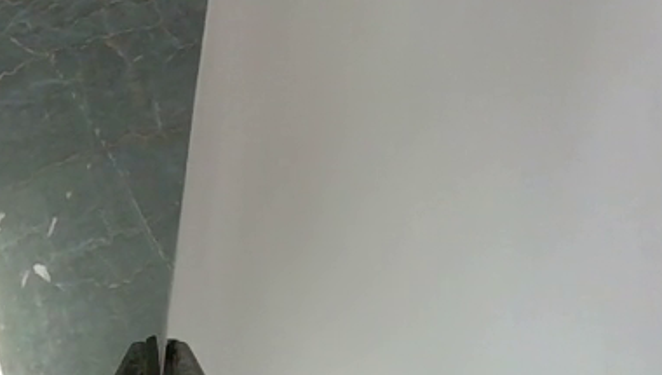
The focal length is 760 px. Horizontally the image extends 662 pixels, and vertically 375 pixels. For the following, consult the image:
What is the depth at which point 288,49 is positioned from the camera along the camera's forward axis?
0.267 meters

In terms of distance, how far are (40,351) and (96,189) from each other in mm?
65

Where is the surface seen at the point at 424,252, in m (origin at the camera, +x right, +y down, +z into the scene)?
(0.032, 0.024, 0.280)

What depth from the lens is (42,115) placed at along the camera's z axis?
10.12 inches

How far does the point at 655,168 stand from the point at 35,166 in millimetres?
216

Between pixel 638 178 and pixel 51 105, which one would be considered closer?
pixel 51 105

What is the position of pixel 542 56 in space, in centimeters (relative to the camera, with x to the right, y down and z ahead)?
(6.9, -4.3, 28.0)

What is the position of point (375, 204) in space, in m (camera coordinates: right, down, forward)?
(0.014, 0.007, 0.276)

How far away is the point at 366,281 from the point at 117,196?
95 millimetres

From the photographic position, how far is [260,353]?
0.274 metres

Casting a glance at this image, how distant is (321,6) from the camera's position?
267mm

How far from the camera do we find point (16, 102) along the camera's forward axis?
0.255 m

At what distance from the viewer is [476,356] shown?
0.286m

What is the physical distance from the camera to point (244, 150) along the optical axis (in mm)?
268

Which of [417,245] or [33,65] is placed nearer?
[33,65]

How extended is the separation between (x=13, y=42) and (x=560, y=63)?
18.7 cm

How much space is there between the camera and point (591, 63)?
28.2 centimetres

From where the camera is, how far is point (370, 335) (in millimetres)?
280

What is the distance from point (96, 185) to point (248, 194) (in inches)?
2.14

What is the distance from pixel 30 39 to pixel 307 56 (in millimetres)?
96
